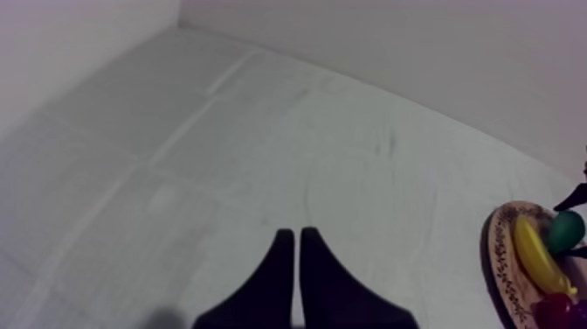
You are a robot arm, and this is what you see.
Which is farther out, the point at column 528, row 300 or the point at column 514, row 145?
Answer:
point at column 514, row 145
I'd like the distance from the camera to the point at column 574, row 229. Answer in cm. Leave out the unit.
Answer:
36.8
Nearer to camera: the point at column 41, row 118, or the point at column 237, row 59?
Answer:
point at column 41, row 118
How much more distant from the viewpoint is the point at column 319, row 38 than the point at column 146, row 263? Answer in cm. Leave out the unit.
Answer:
35.5
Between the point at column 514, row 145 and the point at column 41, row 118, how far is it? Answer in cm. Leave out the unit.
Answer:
89.3
